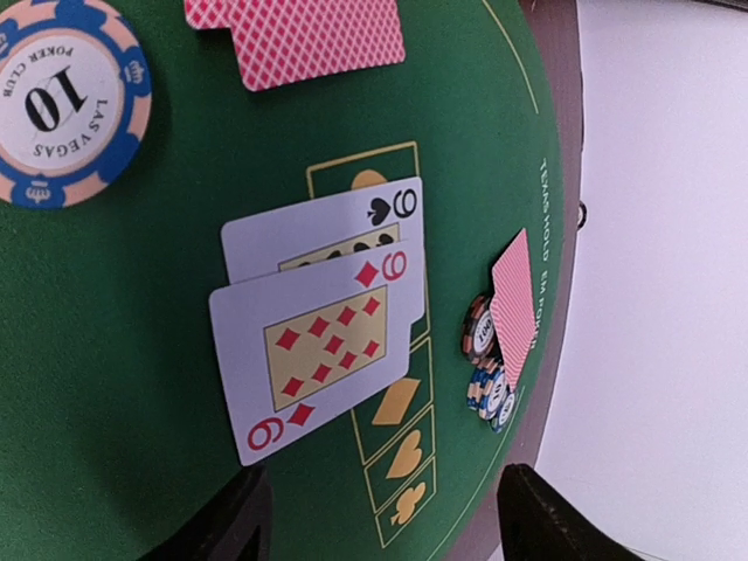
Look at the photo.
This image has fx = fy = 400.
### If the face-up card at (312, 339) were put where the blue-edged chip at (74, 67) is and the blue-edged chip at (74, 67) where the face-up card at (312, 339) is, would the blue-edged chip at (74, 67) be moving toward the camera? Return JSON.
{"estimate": "no"}

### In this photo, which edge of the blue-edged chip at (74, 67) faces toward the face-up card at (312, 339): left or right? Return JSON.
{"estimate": "right"}

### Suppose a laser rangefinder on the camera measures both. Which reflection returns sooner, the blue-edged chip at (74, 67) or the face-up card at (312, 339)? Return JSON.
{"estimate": "the blue-edged chip"}

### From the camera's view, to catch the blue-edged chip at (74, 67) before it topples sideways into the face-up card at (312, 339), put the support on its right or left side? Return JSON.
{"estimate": "right"}

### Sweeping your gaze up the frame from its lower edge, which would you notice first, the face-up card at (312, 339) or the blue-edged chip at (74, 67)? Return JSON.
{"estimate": "the face-up card"}

